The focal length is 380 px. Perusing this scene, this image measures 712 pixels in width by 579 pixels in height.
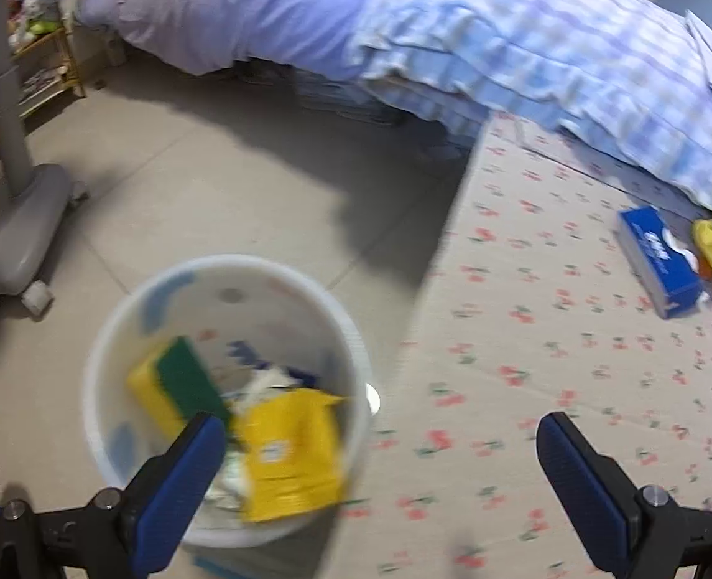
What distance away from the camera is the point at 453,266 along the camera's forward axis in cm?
25.6

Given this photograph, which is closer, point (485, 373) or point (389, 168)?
point (485, 373)

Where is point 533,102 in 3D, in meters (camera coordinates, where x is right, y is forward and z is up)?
(0.191, 0.355, 0.210)

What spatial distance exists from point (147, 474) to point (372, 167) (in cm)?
77.7

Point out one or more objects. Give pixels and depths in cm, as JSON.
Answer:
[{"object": "green-and-yellow sponge", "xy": [178, 383], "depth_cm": 24.3}, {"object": "cherry-print table", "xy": [551, 355], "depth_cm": 22.2}, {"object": "checked blue blanket", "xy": [551, 50], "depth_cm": 31.8}, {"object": "yellow wrapper", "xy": [290, 454], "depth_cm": 20.7}, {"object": "white trash bin", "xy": [110, 348], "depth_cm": 21.4}]

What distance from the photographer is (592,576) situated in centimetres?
14.1

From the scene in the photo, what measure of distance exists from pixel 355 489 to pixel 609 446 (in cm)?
16.0

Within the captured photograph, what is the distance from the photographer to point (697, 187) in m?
0.263

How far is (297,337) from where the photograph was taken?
1.013 feet

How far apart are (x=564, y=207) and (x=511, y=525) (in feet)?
0.865

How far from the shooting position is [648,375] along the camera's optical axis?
8.46 inches

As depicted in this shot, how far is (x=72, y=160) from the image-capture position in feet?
2.682

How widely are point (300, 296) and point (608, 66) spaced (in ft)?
1.277

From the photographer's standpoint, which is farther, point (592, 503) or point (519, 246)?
point (519, 246)

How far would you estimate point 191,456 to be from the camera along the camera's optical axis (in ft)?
0.276

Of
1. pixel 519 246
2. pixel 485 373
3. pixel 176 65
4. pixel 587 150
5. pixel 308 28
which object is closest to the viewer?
pixel 485 373

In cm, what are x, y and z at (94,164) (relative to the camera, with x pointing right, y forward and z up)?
(-69.4, 80.0, 33.6)

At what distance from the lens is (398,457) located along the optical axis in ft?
0.611
